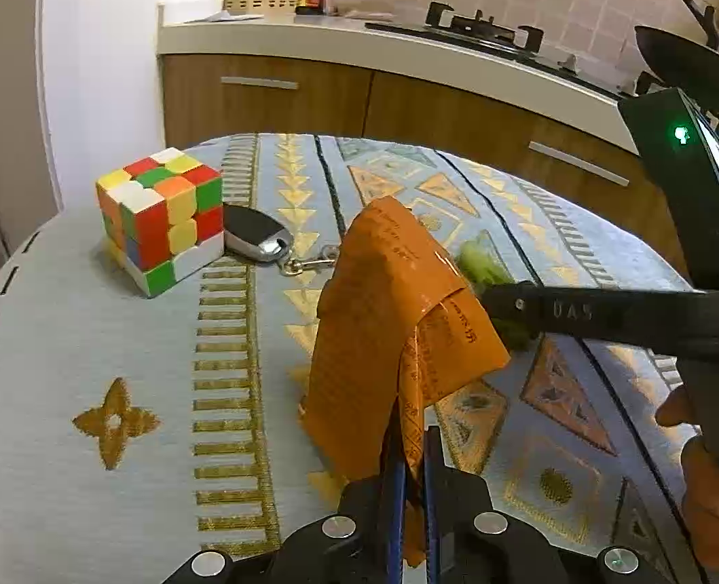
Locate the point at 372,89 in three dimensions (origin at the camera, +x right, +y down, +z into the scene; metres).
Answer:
(0.010, -0.277, 0.520)

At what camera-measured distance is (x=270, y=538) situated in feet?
0.42

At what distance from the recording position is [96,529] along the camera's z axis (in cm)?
11.5

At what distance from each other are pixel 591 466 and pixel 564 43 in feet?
3.32

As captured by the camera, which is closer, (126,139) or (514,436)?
(514,436)

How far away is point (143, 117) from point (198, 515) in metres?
0.69

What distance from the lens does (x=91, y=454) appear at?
5.41 inches

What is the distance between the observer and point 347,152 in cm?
37.9

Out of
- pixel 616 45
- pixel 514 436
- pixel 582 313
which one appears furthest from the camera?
pixel 616 45

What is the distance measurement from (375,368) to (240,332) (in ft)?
0.35

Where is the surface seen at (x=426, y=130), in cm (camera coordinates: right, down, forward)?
(8.4, -22.0, 52.9)

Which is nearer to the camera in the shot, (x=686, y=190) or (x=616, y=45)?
(x=686, y=190)

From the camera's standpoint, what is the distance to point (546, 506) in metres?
0.15

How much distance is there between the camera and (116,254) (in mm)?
212

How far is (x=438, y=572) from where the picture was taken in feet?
0.19

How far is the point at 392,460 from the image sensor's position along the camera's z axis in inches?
3.62

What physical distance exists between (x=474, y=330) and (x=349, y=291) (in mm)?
38

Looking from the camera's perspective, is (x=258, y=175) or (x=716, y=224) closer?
(x=716, y=224)

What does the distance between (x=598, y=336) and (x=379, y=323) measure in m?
0.08

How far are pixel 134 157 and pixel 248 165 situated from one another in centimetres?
44.3

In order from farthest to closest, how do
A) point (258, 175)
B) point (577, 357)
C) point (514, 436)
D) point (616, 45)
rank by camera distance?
point (616, 45) → point (258, 175) → point (577, 357) → point (514, 436)

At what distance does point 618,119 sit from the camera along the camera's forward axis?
404mm

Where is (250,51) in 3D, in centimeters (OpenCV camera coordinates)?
(-17.1, -35.8, 53.2)
